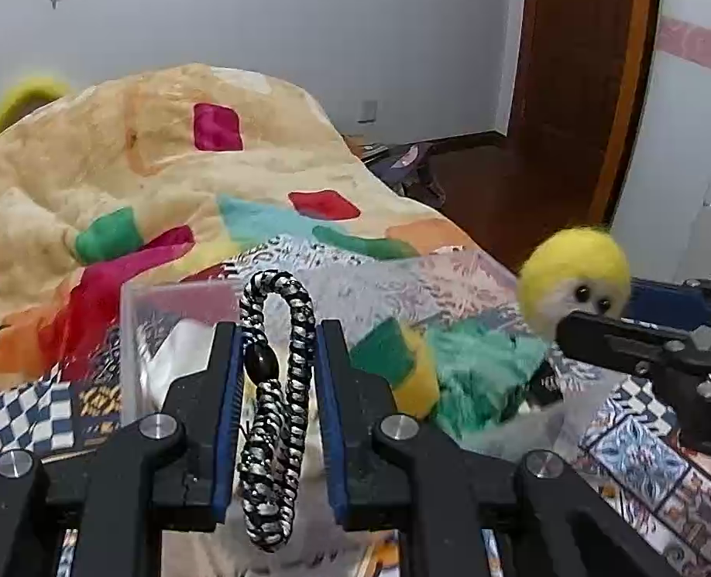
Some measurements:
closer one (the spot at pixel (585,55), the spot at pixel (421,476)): The spot at pixel (421,476).
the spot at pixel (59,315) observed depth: 44.7 cm.
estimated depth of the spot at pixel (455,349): 27.3 cm.
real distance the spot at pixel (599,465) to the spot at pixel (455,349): 13.2 cm.
